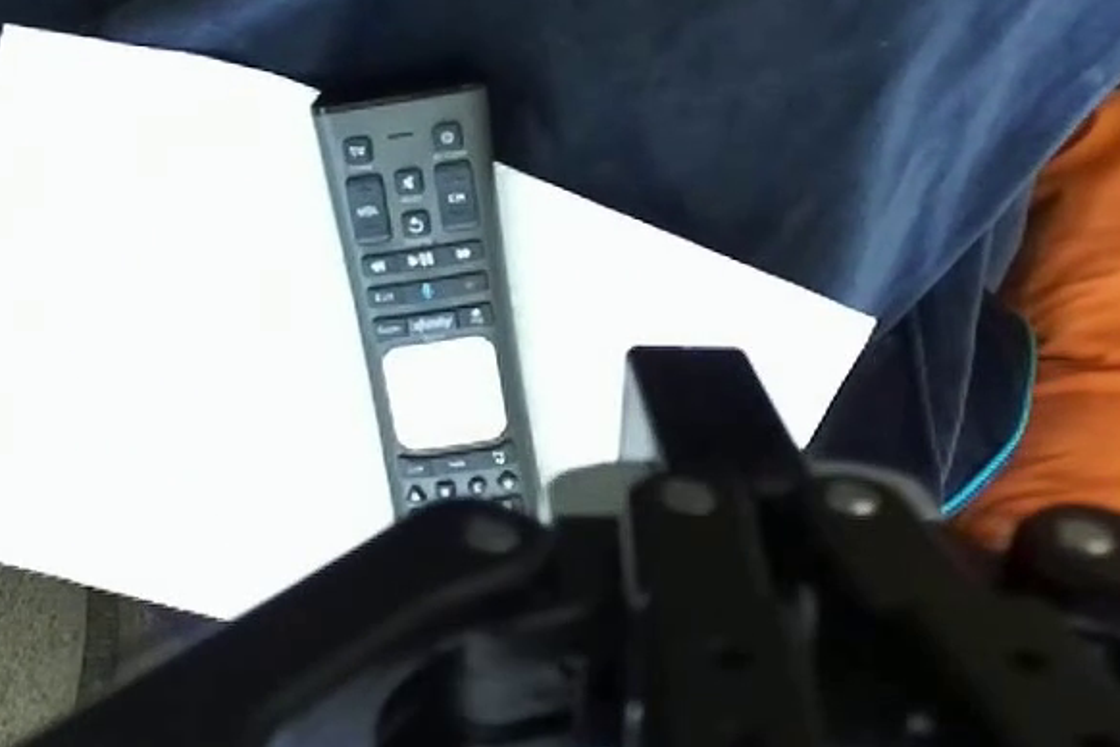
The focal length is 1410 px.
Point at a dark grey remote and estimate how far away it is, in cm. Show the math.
Position in the image: (401, 143)
Endpoints: (359, 318), (508, 297)
Size in pixels = √((508 - 359)² + (318 - 297)²) = 150 px
Physical size ≈ 4.5 cm
Distance from the camera = focal length × physical size / size in pixels = 1410 × 4.5 / 150 = 42.3 cm
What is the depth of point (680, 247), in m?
0.44
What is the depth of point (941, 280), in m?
0.54
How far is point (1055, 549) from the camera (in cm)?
11.9
